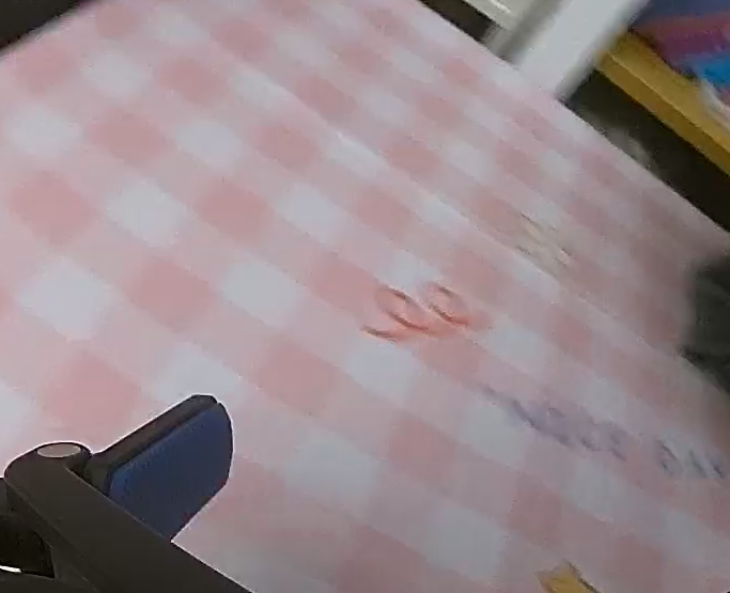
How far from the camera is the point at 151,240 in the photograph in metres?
0.281

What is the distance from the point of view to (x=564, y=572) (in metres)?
0.280

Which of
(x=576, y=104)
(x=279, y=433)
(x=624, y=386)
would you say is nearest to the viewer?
(x=279, y=433)

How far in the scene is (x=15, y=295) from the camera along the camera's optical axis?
0.790 ft

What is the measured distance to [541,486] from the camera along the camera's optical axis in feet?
0.992

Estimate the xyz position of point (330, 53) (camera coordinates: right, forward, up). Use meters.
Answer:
(-0.020, 0.410, 0.128)

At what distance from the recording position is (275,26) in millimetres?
399

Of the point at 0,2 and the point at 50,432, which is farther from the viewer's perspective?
the point at 0,2

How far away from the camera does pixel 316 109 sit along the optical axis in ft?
1.232

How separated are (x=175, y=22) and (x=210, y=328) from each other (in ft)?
0.554

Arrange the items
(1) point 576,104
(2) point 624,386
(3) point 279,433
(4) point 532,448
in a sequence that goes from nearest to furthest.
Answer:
(3) point 279,433, (4) point 532,448, (2) point 624,386, (1) point 576,104

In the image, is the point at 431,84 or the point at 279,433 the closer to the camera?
the point at 279,433

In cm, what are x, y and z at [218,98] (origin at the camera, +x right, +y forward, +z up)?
(-6.7, 34.4, 8.6)

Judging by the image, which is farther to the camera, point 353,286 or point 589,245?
point 589,245

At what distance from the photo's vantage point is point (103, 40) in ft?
1.072

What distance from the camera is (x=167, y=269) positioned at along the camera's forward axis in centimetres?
27.8

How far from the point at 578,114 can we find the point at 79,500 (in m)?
0.528

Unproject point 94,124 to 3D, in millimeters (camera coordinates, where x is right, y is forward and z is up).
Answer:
(-109, 298, 65)

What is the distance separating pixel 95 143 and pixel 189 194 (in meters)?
0.042

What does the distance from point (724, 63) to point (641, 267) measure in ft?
0.694

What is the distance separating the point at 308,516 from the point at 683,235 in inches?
13.62

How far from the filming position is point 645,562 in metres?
0.301

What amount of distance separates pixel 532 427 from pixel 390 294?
8.0 centimetres
